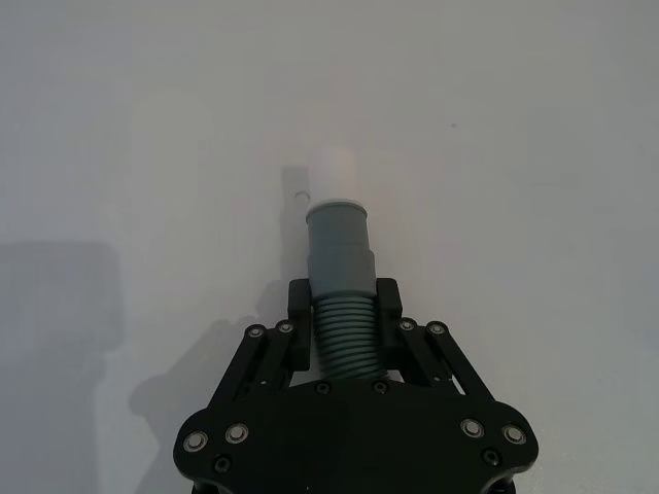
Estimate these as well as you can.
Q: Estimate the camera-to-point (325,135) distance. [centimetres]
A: 21.2 cm.
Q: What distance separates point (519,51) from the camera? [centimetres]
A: 24.3 cm.
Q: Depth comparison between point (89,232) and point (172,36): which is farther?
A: Point (172,36).
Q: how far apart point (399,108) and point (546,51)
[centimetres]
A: 11.1 cm.
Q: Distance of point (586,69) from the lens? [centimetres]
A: 24.8 cm.
